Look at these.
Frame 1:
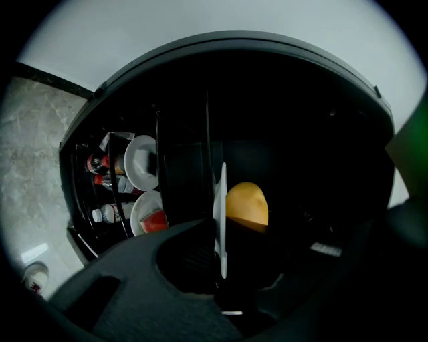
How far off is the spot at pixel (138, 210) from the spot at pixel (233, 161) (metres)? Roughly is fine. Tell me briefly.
0.31 m
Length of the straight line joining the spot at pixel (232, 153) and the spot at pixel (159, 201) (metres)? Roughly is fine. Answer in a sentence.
That's roughly 0.27 m.
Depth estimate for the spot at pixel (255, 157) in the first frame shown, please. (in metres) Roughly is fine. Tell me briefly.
Maybe 0.32 m.
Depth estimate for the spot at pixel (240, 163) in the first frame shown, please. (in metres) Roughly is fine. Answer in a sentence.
It's about 0.32 m away.
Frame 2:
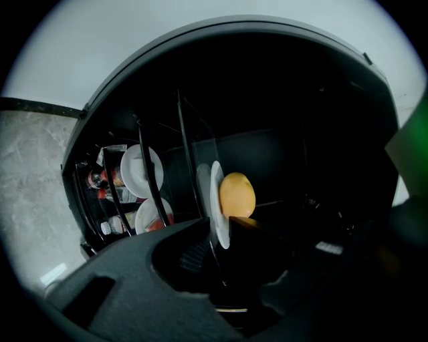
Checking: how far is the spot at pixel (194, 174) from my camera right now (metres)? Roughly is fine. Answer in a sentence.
I'd say 0.11 m.
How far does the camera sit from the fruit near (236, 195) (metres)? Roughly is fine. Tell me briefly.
0.14 m or so.
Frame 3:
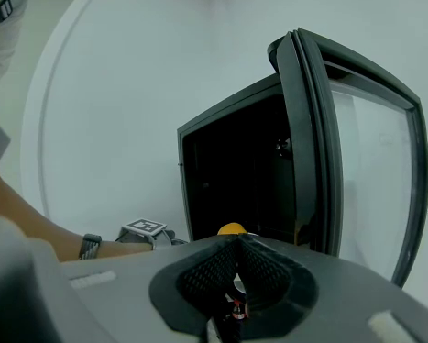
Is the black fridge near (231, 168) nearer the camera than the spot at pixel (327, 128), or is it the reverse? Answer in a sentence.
I'd say the spot at pixel (327, 128).
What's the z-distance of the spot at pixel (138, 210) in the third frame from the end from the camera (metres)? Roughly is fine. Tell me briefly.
Close to 0.21 m.
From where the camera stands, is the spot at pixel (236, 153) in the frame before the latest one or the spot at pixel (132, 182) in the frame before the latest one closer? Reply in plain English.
Going with the spot at pixel (132, 182) in the frame before the latest one.
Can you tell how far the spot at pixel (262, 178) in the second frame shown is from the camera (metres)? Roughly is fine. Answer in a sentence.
The depth is 0.32 m.
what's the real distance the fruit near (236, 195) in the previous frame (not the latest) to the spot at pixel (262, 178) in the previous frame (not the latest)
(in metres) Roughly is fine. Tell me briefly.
approx 0.22 m
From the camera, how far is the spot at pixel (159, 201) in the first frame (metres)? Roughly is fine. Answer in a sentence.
It's about 0.26 m away.
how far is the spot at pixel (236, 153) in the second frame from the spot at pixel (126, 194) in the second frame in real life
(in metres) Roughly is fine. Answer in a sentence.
I'd say 0.43 m.
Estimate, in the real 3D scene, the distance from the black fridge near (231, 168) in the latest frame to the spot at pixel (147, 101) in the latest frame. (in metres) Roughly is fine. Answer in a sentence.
I get 0.50 m.
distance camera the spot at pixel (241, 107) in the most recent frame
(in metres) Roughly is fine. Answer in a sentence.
The camera is 0.21 m from the spot at pixel (241, 107) in the most recent frame.
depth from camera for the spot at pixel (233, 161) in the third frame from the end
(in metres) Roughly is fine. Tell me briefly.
0.33 m or so.
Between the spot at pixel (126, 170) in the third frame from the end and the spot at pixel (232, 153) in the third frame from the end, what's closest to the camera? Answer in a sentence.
The spot at pixel (126, 170) in the third frame from the end is the nearer one.
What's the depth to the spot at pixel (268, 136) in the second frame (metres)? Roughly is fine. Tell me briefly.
0.30 m.
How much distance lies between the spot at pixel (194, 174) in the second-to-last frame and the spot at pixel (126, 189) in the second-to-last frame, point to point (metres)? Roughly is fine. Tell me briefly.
0.37 m
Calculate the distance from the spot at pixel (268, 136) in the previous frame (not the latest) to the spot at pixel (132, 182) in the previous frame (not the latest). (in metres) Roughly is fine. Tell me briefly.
approx 0.41 m
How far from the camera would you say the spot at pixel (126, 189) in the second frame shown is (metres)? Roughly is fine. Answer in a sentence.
Its depth is about 0.30 m.
